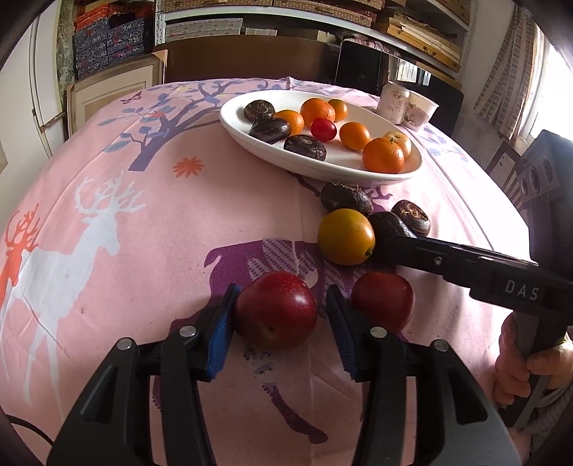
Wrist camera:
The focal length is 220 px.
which one is more distant the spot at pixel column 110, row 177 or the spot at pixel column 171, row 66
The spot at pixel column 171, row 66.
How much farther off is the spot at pixel column 190, row 112 than the spot at pixel column 244, row 256? A rough figure will do.
Around 14 centimeters.
Please tell me the depth of the spot at pixel column 378, row 146 as seen from the camera. A rough figure will do.
Around 19 centimeters.
Tell me by how much the spot at pixel column 364, row 169 is farther from the camera than the spot at pixel column 242, row 348. A rough figure will do.
Around 11 centimeters.
Please estimate how far the spot at pixel column 244, row 256 lies from the spot at pixel column 110, row 177. A rough figure will do.
Around 18 centimeters.
